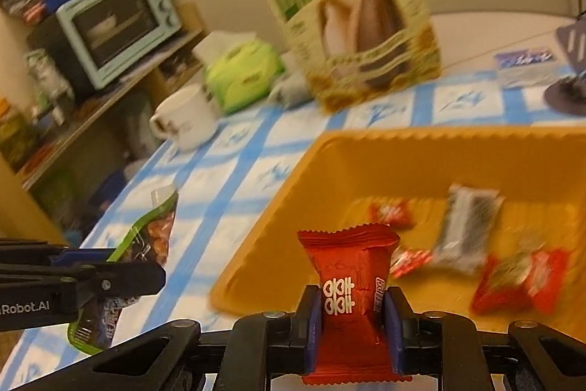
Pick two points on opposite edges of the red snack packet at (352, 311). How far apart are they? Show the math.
Actual size: about 5.3 cm
Endpoints: (349, 228), (356, 382)
Apparent size = sqrt((356 - 349)^2 + (382 - 228)^2) = 154 px
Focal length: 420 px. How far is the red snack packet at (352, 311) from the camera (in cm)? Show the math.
Distance from the camera = focal length * actual size / apparent size = 420 * 5.3 / 154 = 14.5 cm
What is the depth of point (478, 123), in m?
0.46
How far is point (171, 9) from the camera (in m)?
1.28
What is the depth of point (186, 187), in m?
0.57
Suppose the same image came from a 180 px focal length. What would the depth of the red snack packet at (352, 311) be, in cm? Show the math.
Distance from the camera = focal length * actual size / apparent size = 180 * 5.3 / 154 = 6.2 cm
